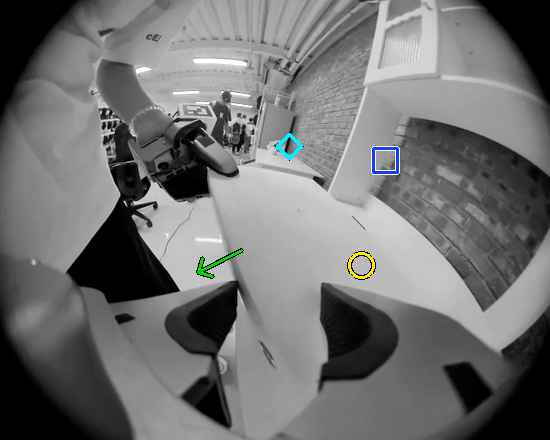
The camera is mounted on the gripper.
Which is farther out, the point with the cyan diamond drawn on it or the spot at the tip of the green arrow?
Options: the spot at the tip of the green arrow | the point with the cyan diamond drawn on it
the point with the cyan diamond drawn on it
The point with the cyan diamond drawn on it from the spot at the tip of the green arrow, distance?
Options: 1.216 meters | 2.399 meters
2.399 meters
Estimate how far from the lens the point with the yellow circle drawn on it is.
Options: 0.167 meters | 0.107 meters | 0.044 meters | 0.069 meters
0.107 meters
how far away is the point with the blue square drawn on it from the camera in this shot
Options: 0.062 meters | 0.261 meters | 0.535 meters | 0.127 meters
0.535 meters
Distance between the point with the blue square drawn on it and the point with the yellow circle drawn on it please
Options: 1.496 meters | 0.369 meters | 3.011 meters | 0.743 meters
0.743 meters
